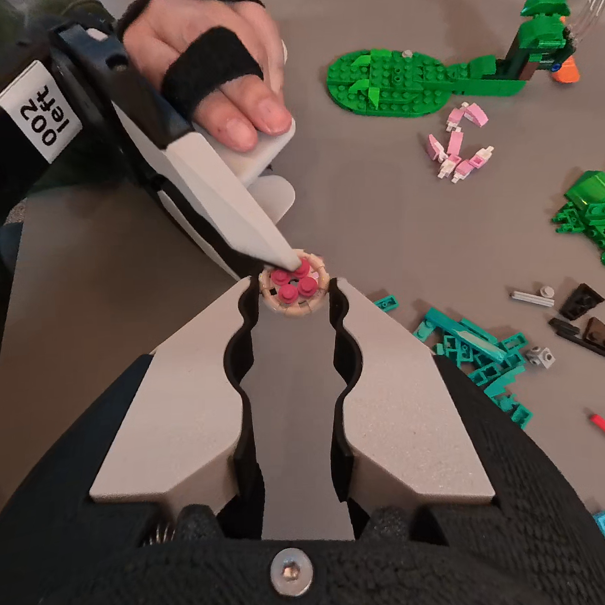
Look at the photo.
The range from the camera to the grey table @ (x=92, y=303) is 240 millimeters.
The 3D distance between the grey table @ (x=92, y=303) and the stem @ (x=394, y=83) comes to 264 millimeters.
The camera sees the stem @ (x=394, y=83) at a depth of 281 millimeters.
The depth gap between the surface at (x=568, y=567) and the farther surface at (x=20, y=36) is 134 millimeters.
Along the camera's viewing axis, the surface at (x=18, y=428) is 212 millimeters out.
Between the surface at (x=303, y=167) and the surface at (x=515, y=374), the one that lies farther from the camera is the surface at (x=303, y=167).
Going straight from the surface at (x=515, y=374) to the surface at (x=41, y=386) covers 278 millimeters.
